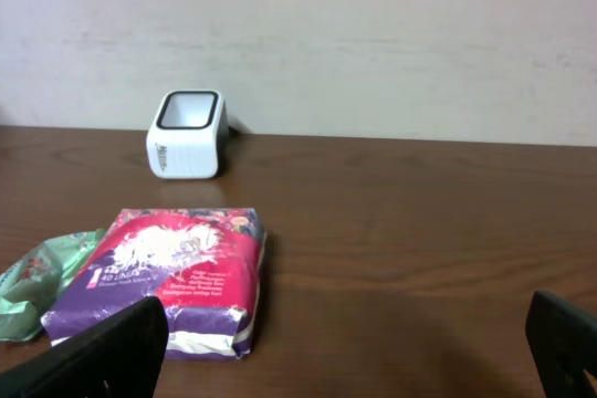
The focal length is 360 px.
If a finger tracing straight across the picture must touch the white barcode scanner before the teal packet near (25, 289), does it start from the left or right? Answer: Right
If something moved straight from the lens to each object at the same pace, which trip, to the white barcode scanner or the teal packet near (25, 289), would be quicker? Answer: The teal packet
From the wrist camera's view, on which side of the gripper, right or left, could another object sit while sharing the white barcode scanner's side? Answer: Left
Would the teal packet near (25, 289) be cut away before the middle if you cropped the photo bit by bit from its left side? Answer: Yes
In a camera coordinate system whose z axis points into the scene, would the white barcode scanner sit at a lower z than the teal packet near (25, 289)? Answer: No
